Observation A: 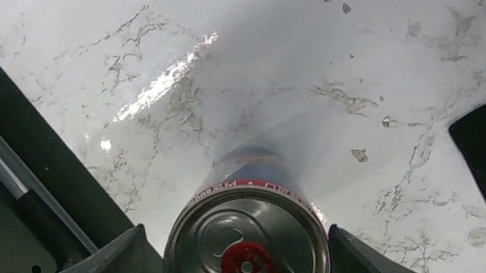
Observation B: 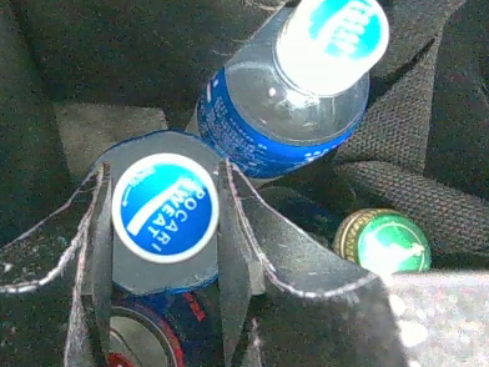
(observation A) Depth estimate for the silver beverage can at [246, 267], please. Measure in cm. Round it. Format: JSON {"answer_cm": 13}
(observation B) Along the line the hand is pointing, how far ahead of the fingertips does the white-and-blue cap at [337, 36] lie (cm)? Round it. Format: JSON {"answer_cm": 3}
